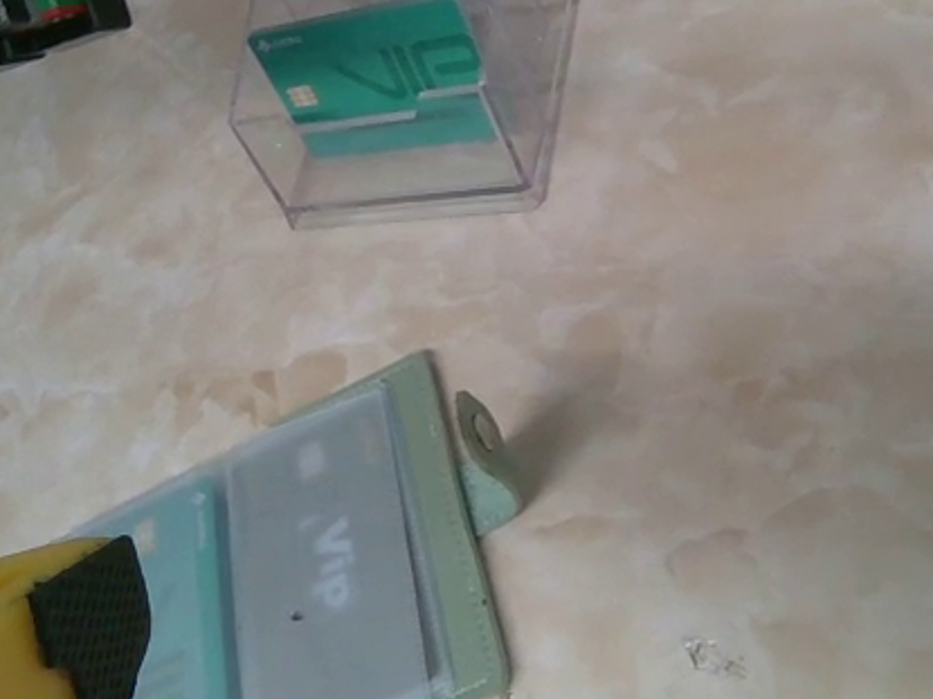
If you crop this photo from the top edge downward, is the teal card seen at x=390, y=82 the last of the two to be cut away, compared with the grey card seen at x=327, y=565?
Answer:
no
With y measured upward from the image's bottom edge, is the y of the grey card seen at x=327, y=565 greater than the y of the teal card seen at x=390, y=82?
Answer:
no
